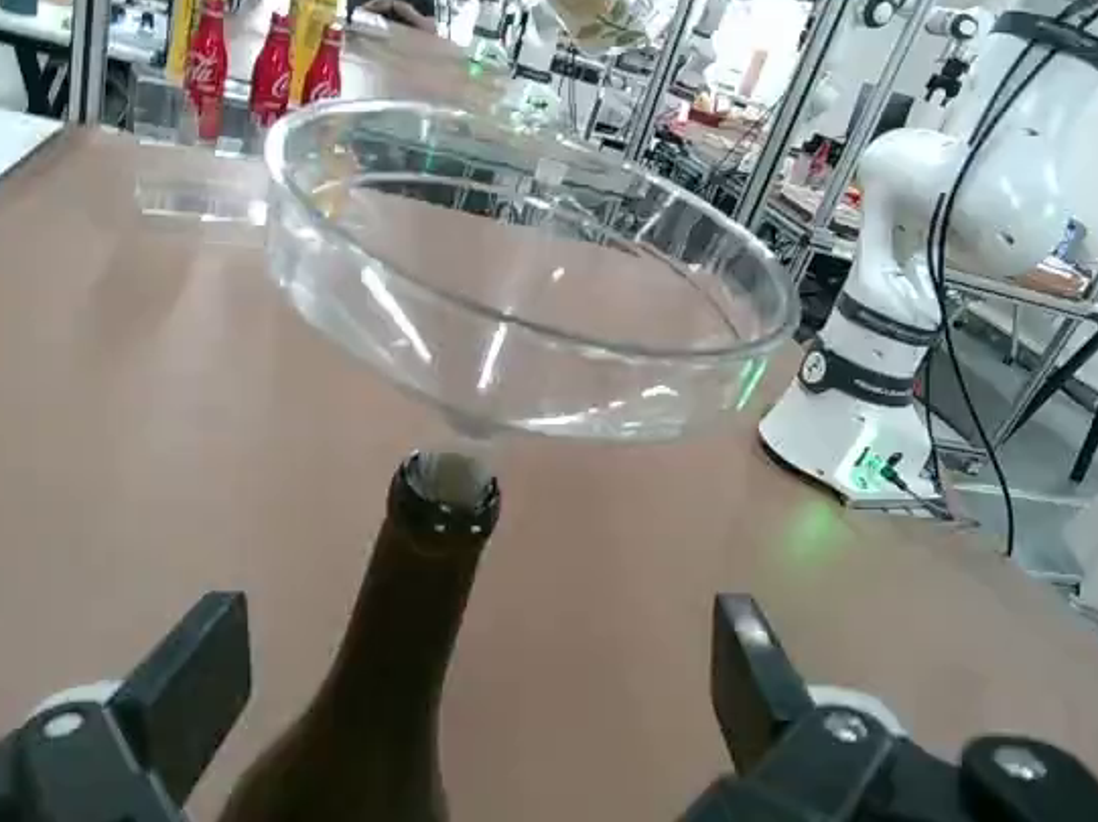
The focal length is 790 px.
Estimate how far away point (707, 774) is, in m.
0.507
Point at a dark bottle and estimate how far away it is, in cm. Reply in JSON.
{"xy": [354, 764], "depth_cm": 23.3}
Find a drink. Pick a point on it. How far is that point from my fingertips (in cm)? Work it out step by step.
Where the fingertips would meet: pixel (485, 605), depth: about 15.6 cm
Drink: pixel (272, 70), depth: about 116.4 cm
Forward = object depth - fingertip depth = 116.4 - 15.6 = 100.8 cm
Right of the fingertips: about -36.9 cm
Down from the fingertips: about -46.7 cm
Straight-line distance = sqrt(forward^2 + right^2 + down^2) = sqrt(100.8^2 + (-36.9)^2 + (-46.7)^2) = 117.1 cm
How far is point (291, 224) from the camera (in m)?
0.153
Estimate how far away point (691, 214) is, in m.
0.223
